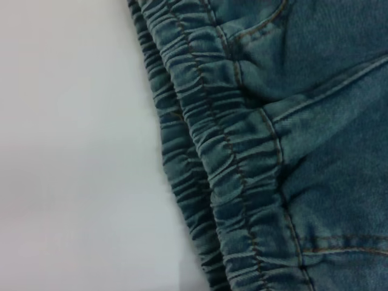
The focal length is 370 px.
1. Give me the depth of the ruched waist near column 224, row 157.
20 centimetres
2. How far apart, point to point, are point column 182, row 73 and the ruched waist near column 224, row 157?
6 centimetres
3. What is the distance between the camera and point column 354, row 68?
22 centimetres
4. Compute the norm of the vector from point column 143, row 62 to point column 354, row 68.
13 centimetres
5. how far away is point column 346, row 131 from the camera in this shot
21 centimetres
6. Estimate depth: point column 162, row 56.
23 centimetres
